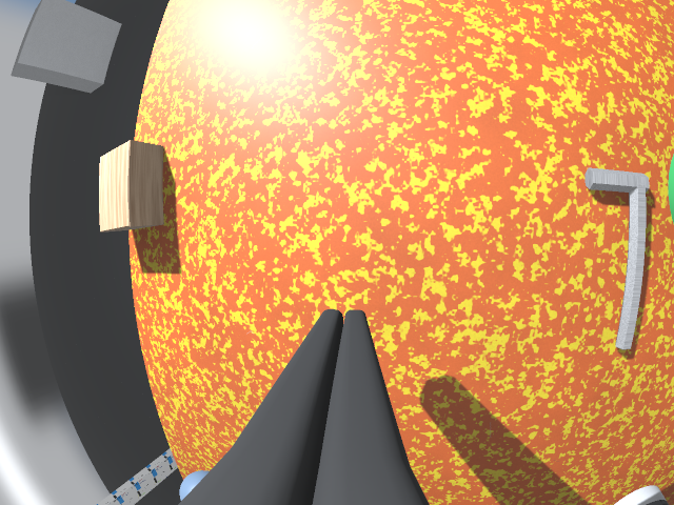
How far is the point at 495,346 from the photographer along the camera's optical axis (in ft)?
0.35

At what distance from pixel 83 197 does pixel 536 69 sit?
2539 mm

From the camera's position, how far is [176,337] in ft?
0.56

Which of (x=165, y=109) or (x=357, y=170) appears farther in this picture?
(x=165, y=109)

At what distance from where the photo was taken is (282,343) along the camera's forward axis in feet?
0.47

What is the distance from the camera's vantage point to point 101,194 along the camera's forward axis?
150 mm

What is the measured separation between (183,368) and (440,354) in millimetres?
159

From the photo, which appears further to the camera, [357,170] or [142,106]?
[142,106]

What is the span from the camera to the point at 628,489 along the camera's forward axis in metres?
0.08

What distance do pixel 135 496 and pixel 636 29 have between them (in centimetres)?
230.2

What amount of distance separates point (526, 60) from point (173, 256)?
8.00 inches

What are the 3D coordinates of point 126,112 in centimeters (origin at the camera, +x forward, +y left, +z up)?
(142.2, 129.9, 82.7)

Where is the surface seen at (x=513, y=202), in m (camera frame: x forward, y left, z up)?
(0.100, -0.065, 0.019)

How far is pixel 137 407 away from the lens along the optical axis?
172.8cm

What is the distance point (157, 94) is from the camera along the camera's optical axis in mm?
161

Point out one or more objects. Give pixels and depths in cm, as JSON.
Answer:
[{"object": "block", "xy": [131, 187], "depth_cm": 14.0}, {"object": "hex key", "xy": [635, 240], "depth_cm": 7.7}]

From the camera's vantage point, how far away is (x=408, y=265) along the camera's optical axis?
4.61 inches

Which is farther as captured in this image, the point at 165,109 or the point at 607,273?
the point at 165,109
